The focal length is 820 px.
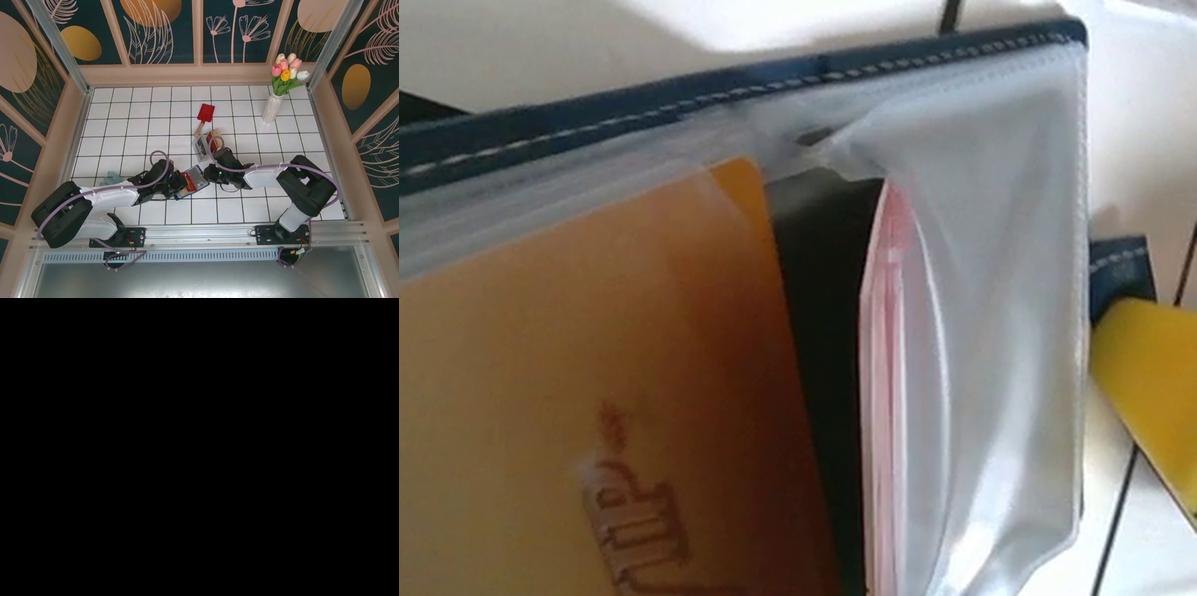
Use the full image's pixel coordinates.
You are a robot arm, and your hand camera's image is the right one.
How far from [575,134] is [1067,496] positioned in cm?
10.6

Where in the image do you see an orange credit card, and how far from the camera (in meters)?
[558, 479], 0.083 meters

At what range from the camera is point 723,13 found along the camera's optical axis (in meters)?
0.100

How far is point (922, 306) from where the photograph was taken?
11.3cm

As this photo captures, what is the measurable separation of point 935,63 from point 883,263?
0.094ft

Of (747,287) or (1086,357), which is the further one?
(1086,357)

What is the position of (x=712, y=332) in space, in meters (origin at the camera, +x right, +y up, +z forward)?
(-0.009, -0.004, 0.091)

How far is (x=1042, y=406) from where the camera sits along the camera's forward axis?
13.5 cm

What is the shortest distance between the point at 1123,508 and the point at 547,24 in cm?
16.9

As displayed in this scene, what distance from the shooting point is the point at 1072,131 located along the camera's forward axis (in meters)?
0.128

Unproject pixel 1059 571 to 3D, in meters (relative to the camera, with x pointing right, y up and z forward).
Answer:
(0.059, -0.062, 0.177)

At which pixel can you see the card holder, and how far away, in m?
(621,114), 0.090 m

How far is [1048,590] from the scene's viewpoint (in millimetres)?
176

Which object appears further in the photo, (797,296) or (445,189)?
(797,296)

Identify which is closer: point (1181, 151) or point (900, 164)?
point (900, 164)

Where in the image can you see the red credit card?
(881, 376)

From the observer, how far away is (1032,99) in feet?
0.394

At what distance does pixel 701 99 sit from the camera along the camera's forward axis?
9.5cm

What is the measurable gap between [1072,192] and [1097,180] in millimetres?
31

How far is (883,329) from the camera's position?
108 millimetres
